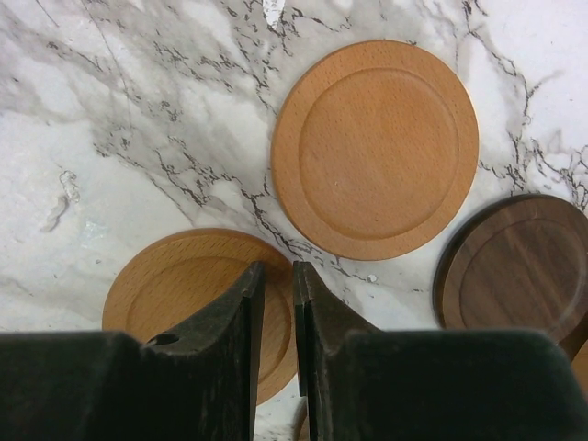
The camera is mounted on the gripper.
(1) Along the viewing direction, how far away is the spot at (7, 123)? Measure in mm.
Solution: 130 millimeters.
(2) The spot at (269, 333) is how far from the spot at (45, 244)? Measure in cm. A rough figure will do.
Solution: 10 centimeters.
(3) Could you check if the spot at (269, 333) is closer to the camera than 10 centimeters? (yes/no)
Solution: No.
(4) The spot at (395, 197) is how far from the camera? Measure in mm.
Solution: 156 millimeters.
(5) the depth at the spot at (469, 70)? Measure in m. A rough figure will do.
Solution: 0.15 meters.
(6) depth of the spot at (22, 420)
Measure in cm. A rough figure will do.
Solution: 3 centimeters.
